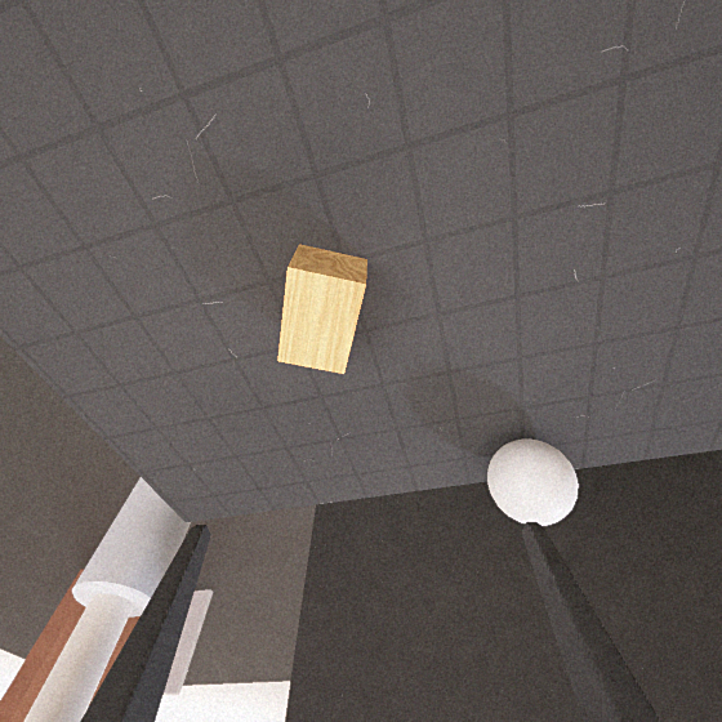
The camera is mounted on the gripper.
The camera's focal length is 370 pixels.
Euclidean distance the block @ (321, 308) to the ball @ (533, 481): 170 mm
the ball @ (533, 481) depth value: 232 mm
foreground pick, the block @ (321, 308) vs the spot at pixel (282, 440): the block @ (321, 308)
distance camera to the spot at pixel (485, 422): 265 mm
the spot at pixel (609, 329) distance from viewpoint: 217 mm
the spot at pixel (43, 399) camera distance: 1570 mm
spatial distance the spot at pixel (419, 582) to the spot at pixel (458, 464): 362 mm
